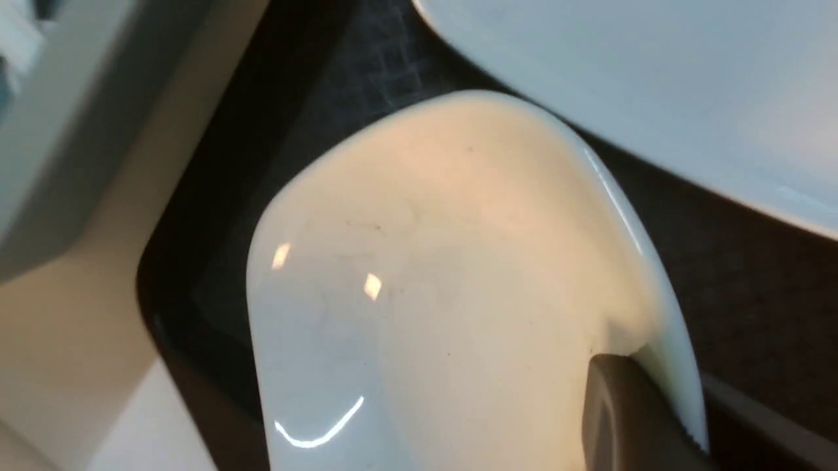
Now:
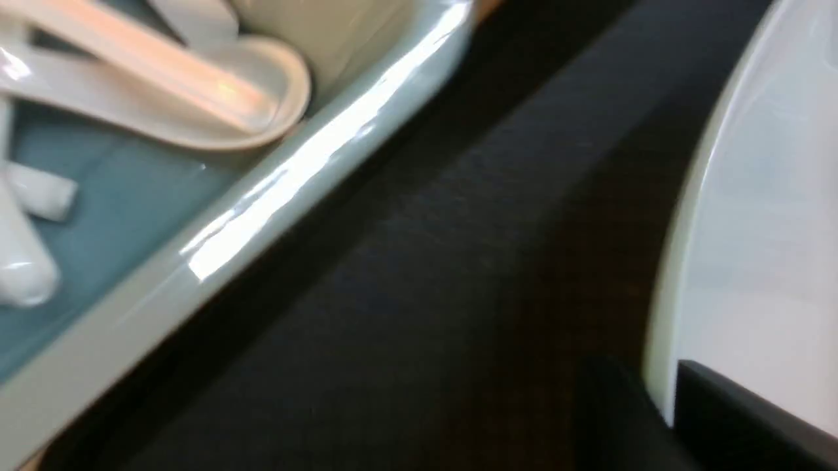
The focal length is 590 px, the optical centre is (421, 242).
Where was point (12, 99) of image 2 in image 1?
out of view
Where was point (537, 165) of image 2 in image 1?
out of view
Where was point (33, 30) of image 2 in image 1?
out of view
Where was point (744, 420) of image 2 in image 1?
on the gripper
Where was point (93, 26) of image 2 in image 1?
out of view
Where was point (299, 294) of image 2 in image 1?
[318, 74]
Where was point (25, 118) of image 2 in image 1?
out of view
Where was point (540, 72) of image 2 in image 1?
out of view
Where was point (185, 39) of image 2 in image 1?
out of view
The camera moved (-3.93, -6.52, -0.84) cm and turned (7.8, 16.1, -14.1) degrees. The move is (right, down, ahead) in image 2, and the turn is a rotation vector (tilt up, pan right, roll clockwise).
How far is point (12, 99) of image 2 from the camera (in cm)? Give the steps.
Same point in image 1: out of view, so can't triangulate
Estimated depth ≈ 18.5 cm
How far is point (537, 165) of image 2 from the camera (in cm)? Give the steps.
Same point in image 1: out of view, so can't triangulate
Estimated depth ≈ 23.2 cm
